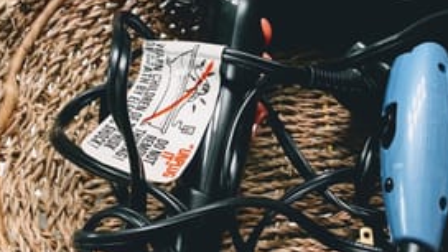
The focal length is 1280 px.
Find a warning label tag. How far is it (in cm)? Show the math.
Position in the image: (163, 109)
Edge pixels: (124, 170), (205, 43)
Size in pixels = √((205 - 124)² + (170 - 43)²) = 151 px
True size ≈ 8.8 cm
Distance = focal length · true size / size in pixels = 1280 · 8.8 / 151 = 74.6 cm
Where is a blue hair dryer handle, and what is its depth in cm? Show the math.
Position in the image: (419, 145)
Edge pixels: (417, 242), (424, 43)
Size in pixels = √((424 - 417)² + (242 - 43)²) = 199 px
True size ≈ 11.0 cm
Distance = focal length · true size / size in pixels = 1280 · 11.0 / 199 = 70.8 cm
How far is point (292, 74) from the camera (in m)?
0.727
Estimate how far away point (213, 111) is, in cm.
73.9
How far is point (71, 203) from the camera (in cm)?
77.5
